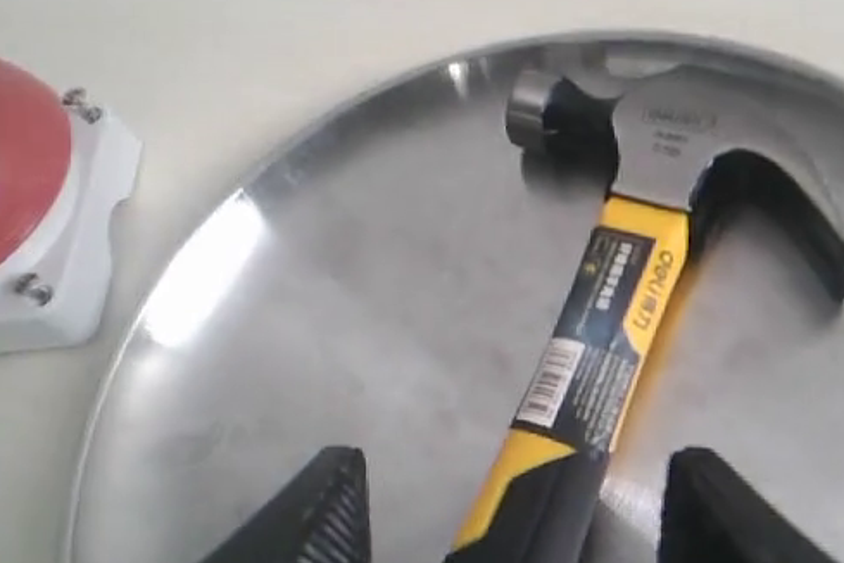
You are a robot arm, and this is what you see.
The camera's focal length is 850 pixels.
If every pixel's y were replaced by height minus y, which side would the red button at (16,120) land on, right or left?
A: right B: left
B: left
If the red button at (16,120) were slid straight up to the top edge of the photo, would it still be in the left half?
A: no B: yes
B: yes
